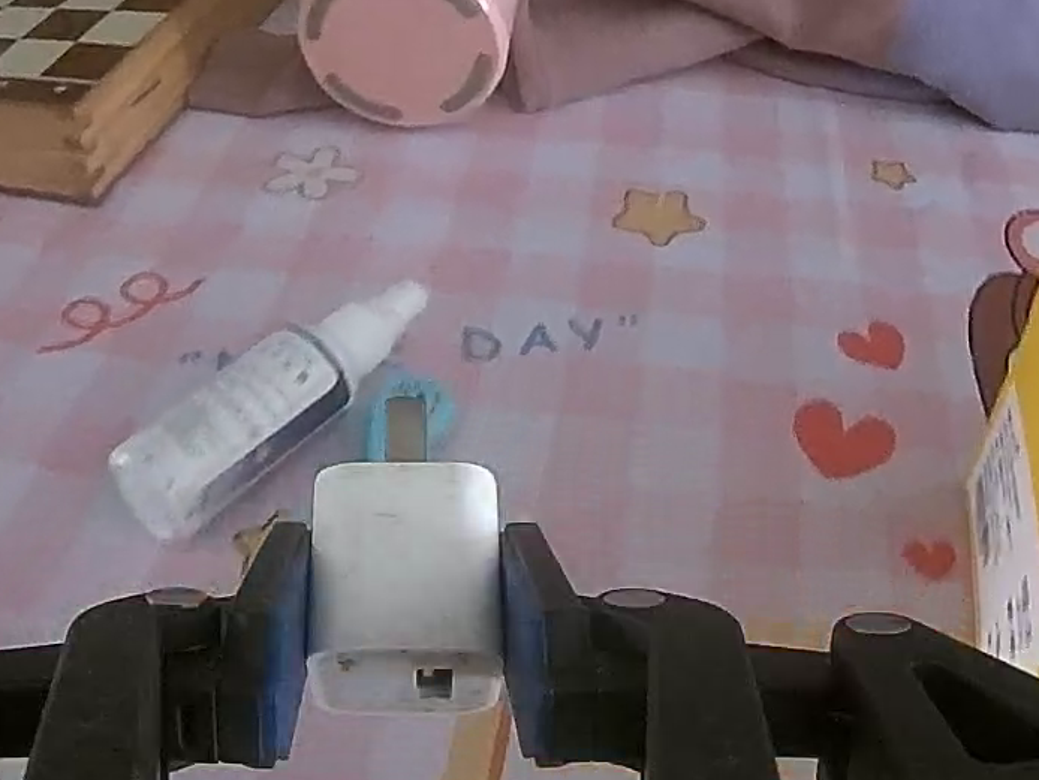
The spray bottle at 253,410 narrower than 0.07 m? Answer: Yes.
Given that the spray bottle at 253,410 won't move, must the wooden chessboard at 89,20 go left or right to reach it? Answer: Right.
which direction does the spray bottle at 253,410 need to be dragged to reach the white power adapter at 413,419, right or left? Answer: Right.
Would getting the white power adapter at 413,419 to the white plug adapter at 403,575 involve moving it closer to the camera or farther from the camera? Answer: Closer.
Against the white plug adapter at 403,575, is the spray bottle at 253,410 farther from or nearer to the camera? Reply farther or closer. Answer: Farther.
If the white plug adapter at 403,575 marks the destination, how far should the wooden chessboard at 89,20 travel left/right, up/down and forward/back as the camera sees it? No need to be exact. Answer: Right 0.14 m, down 0.16 m and back 0.36 m.
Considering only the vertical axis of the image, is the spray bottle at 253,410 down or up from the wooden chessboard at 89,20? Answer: Down.
